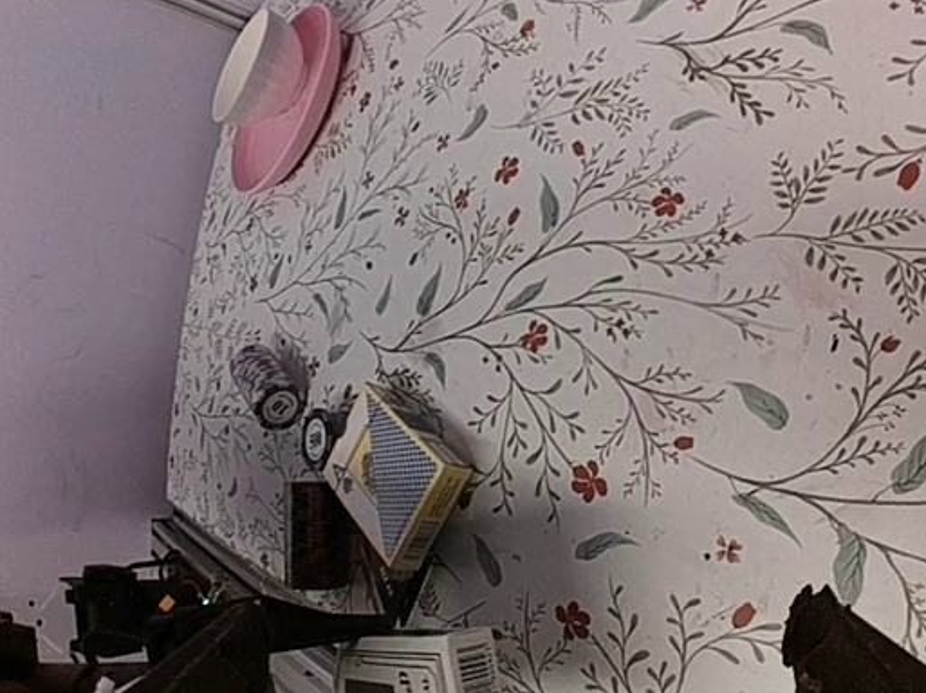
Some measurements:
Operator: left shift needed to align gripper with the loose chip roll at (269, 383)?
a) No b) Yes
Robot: b
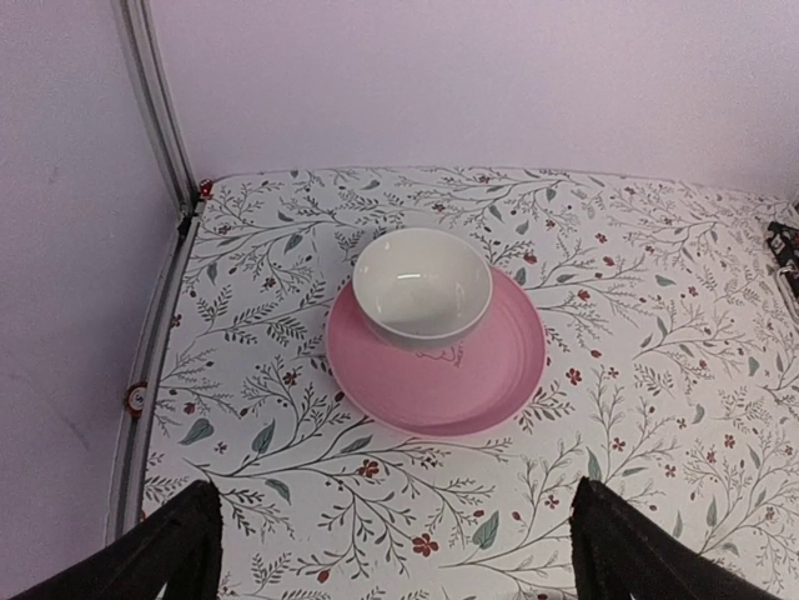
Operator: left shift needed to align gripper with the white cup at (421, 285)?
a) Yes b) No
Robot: b
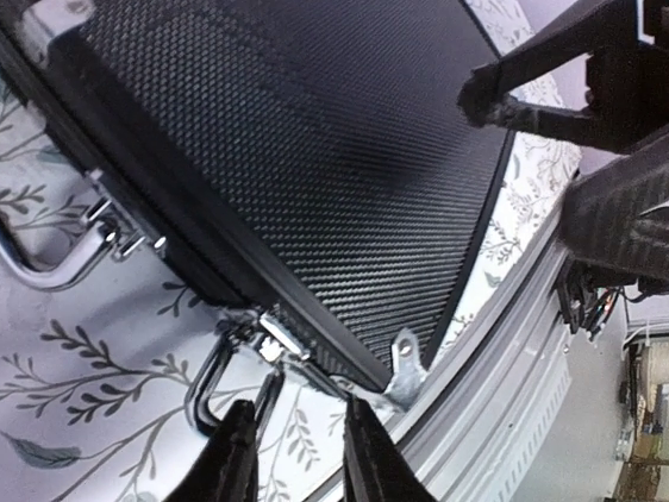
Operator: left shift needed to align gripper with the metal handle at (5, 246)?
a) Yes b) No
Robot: a
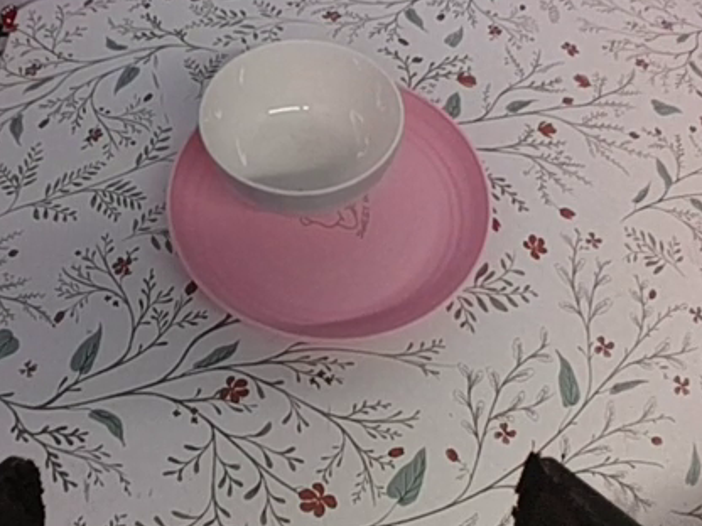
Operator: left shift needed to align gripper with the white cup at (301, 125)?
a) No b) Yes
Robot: a
